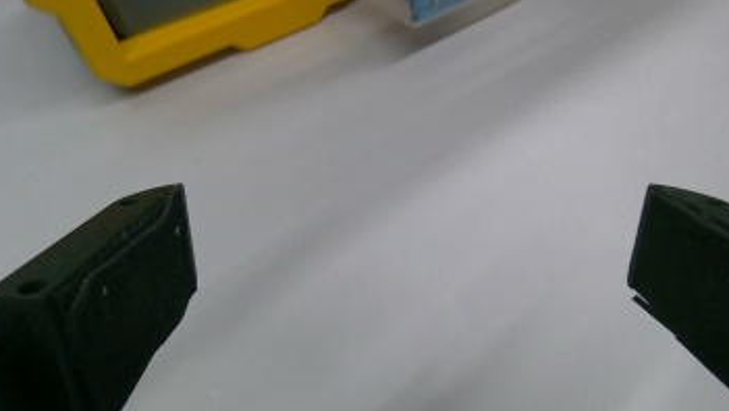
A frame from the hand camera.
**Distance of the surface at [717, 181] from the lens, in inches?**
7.8 in

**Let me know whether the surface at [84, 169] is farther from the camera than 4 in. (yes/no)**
Yes

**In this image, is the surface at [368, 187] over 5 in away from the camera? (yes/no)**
Yes

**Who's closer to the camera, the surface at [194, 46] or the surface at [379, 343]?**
The surface at [379, 343]

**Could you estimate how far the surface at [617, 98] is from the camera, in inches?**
9.1 in

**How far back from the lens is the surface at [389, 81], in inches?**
9.5 in

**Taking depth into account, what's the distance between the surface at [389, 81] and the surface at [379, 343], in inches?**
5.6 in

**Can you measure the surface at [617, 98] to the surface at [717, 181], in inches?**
2.5 in

